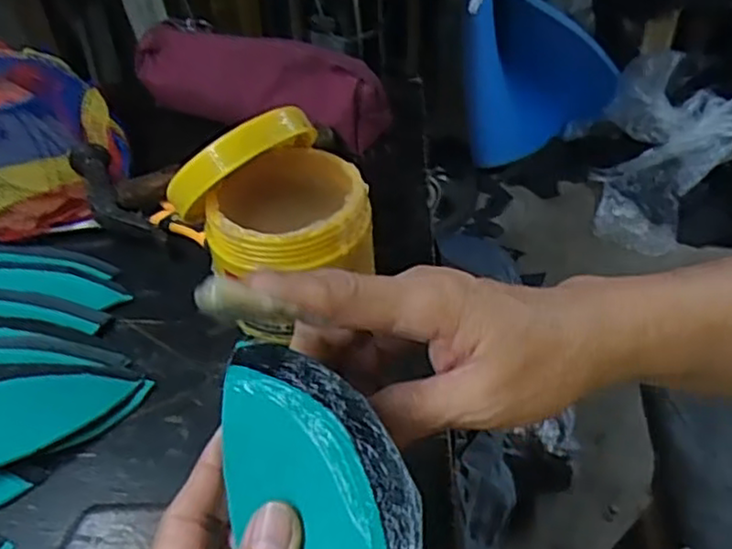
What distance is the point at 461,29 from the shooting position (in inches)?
66.79

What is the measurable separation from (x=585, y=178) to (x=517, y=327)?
157.7cm

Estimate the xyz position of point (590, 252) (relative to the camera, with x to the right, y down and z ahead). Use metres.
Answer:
(0.482, -0.048, 1.504)

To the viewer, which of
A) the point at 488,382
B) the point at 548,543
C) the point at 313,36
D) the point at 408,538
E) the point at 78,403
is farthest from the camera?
the point at 313,36

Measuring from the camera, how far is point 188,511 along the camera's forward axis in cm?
23.0

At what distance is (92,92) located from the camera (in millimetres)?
567

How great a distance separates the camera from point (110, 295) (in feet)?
1.514

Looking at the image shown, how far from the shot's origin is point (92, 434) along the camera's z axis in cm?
38.7

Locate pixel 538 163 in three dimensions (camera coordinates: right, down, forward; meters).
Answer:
(0.438, -0.282, 1.778)

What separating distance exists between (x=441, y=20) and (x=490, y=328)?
5.090ft

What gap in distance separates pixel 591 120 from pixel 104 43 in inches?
55.72

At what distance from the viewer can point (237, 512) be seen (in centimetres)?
23.5

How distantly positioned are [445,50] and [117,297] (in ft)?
4.638

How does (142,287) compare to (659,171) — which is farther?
(659,171)

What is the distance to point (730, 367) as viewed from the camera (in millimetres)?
303

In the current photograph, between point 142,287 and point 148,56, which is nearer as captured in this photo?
point 142,287

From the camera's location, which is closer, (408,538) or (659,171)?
(408,538)

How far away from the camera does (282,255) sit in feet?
1.222

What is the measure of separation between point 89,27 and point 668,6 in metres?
1.567

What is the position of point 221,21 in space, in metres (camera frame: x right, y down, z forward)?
(-0.464, -0.815, 2.256)

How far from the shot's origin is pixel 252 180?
0.425 m

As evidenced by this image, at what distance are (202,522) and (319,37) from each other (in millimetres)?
1977

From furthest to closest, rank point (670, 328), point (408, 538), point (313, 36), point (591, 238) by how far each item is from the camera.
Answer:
1. point (313, 36)
2. point (591, 238)
3. point (670, 328)
4. point (408, 538)
